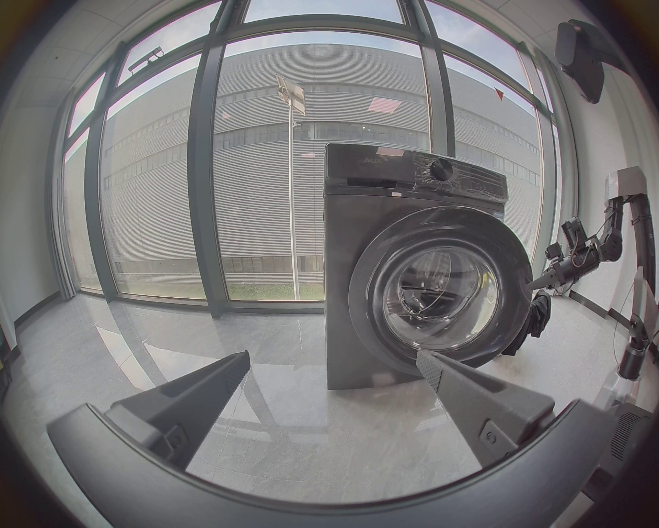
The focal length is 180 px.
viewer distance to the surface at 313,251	111.9 centimetres
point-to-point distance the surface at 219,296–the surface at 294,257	59.1 centimetres
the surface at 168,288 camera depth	116.6 centimetres
